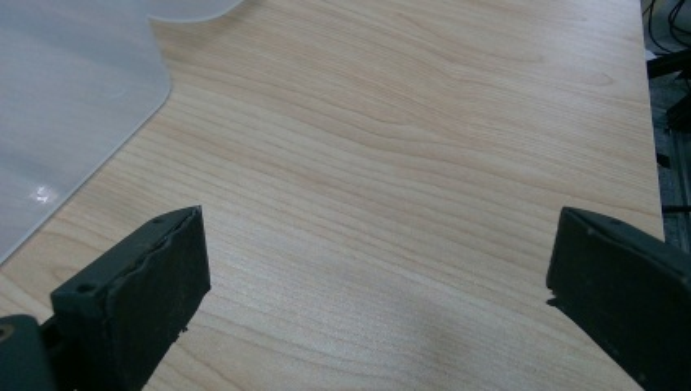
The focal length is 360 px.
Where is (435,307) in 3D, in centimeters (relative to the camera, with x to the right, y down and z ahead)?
(3.6, 4.5, 14.1)

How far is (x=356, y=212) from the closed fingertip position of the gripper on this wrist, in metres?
0.048

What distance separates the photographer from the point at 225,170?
16.7 cm

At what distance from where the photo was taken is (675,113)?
1.260 metres

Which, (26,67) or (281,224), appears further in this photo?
(26,67)

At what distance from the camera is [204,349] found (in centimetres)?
12.7

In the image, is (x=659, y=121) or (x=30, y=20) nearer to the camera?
(x=30, y=20)

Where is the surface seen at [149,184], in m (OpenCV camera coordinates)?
(-0.089, -0.005, 0.160)

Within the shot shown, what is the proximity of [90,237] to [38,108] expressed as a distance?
82mm

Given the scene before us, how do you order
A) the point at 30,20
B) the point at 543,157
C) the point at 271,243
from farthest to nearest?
the point at 30,20
the point at 543,157
the point at 271,243

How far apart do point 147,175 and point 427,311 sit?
0.451ft

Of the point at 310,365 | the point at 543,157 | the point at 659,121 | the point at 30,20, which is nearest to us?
the point at 310,365

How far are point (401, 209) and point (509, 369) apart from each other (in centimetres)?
7.5

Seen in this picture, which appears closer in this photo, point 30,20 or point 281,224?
point 281,224

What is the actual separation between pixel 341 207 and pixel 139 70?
0.448ft

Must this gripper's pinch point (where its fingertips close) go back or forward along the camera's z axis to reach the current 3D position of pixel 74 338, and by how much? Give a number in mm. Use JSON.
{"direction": "back", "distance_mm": 56}

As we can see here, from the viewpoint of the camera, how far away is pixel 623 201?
0.173 m

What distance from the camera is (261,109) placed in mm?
187

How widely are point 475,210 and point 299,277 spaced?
86mm

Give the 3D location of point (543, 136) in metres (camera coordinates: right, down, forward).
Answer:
(0.108, -0.032, 0.192)

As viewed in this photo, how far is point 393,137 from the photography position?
0.184 m

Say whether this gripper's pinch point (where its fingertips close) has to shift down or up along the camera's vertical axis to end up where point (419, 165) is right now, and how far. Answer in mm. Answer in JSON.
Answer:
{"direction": "up", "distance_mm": 21}

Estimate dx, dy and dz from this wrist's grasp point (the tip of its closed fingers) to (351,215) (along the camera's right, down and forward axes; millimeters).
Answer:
(-6, 3, 47)

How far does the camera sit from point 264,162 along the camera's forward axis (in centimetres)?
17.1

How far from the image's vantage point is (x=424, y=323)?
137 mm

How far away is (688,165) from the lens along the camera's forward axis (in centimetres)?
116.6

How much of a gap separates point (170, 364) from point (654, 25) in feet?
7.038
